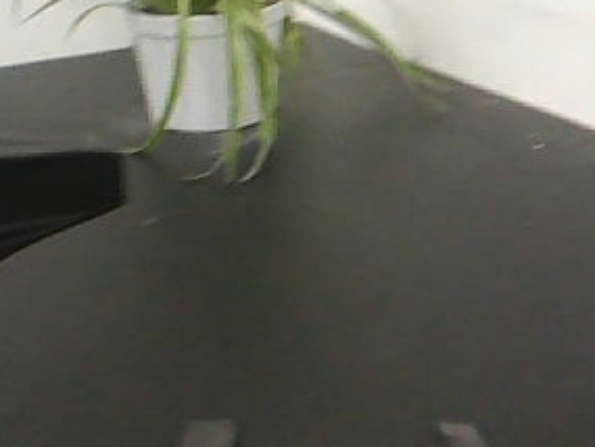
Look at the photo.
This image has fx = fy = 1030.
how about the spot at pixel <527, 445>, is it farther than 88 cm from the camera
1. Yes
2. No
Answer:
2.
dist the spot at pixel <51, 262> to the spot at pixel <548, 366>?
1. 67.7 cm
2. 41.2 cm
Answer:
2.
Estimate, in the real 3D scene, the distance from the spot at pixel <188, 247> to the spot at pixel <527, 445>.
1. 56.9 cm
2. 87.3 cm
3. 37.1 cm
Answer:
3.
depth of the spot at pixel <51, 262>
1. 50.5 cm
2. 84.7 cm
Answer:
2.
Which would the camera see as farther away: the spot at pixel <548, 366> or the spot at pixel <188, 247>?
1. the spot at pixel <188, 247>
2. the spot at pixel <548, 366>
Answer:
1.
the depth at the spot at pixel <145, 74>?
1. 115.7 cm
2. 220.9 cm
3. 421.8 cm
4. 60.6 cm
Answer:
1.
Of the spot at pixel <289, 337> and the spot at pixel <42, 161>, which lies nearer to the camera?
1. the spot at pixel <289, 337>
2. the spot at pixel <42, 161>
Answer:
2.
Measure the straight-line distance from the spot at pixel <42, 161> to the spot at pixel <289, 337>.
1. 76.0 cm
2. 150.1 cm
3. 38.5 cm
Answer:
3.
